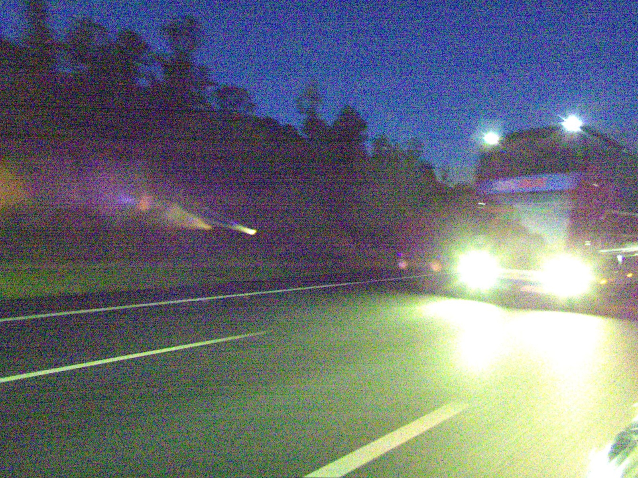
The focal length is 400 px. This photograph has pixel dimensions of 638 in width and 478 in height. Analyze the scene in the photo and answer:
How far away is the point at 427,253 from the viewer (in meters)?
23.3

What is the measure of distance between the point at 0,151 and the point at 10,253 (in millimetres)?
8863

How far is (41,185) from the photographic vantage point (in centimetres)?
1686

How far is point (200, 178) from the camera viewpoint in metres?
24.9

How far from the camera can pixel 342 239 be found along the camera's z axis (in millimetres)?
23466

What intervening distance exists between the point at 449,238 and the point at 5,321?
2785 centimetres

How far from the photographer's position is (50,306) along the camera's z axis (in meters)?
8.66

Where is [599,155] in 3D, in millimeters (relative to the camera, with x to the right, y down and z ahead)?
(6238, -1793, 8840)

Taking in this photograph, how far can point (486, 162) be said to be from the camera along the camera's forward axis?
10.3 meters

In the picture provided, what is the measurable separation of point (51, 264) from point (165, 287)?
3420 mm

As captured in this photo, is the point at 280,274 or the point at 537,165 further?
the point at 280,274

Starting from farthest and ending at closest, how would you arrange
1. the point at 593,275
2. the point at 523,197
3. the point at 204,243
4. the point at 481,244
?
the point at 204,243
the point at 481,244
the point at 523,197
the point at 593,275

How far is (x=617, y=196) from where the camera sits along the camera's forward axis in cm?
960

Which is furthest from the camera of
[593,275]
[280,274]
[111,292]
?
[280,274]

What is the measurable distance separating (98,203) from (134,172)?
5478mm

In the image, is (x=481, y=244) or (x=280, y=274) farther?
(x=280, y=274)

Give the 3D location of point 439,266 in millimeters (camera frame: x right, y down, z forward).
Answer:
(6360, 1381, 21034)

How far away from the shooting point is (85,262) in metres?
12.2

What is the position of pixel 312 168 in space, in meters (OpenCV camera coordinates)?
(-0.46, -4.79, 27.75)

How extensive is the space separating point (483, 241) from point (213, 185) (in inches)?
737

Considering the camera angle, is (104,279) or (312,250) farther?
(312,250)

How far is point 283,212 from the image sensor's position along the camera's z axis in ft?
80.5

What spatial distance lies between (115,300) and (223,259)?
5844mm
